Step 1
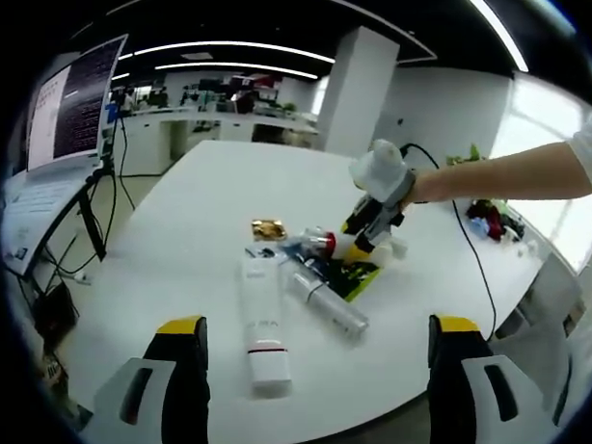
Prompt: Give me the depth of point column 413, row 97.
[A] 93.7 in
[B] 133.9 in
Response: A

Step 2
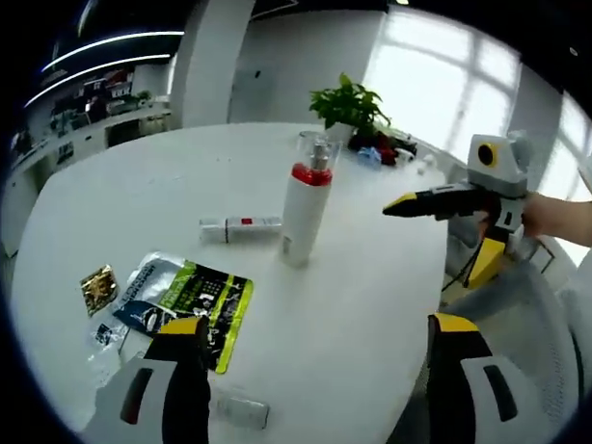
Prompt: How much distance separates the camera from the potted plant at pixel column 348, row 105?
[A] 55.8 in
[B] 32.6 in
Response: B

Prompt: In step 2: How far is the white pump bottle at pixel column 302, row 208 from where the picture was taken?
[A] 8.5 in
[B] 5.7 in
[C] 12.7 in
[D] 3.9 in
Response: A

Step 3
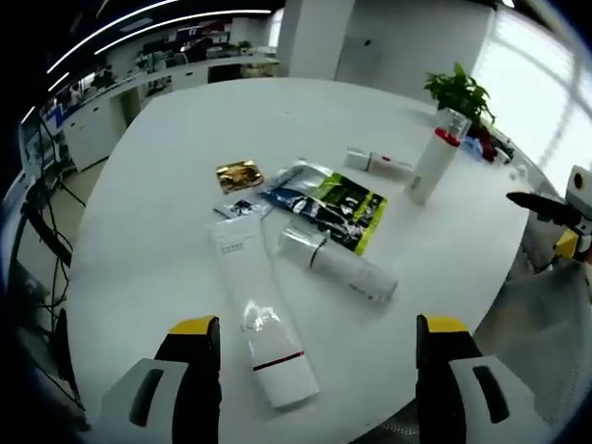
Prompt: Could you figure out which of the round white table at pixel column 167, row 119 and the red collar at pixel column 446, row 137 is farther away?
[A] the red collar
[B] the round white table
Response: B

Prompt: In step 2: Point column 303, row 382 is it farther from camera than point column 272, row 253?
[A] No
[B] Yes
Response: A

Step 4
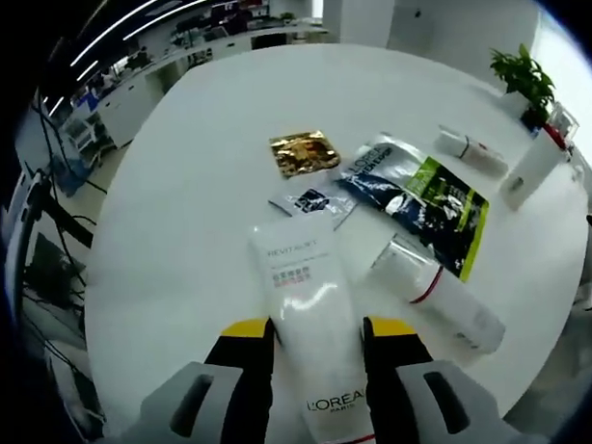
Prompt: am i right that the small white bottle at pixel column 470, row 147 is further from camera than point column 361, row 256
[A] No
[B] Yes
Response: B

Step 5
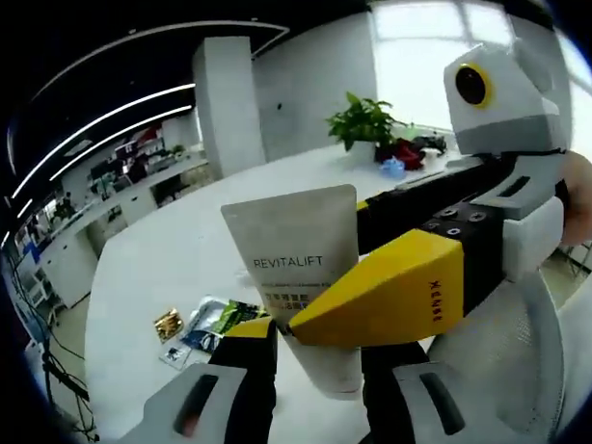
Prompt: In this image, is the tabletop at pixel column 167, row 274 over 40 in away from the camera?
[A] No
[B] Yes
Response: A

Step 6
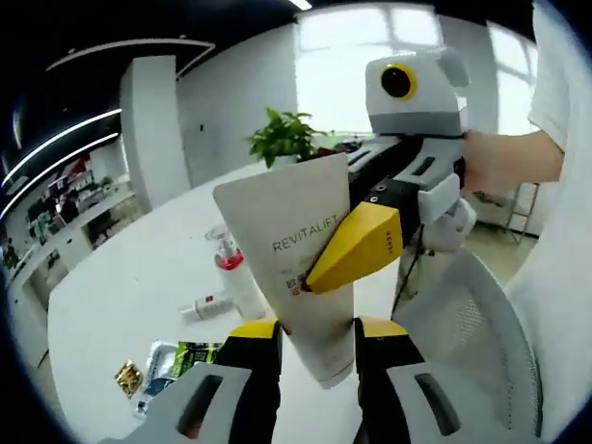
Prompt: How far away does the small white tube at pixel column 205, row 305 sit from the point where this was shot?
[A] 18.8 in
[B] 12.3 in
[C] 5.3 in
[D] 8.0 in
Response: B

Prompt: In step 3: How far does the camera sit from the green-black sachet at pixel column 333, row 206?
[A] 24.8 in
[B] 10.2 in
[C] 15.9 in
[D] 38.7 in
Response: B

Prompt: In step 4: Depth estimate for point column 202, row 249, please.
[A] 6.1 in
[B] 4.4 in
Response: A

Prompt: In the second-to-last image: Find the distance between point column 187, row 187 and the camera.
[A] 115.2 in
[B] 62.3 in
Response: A

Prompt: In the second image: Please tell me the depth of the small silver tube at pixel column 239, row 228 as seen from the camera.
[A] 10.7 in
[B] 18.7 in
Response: A

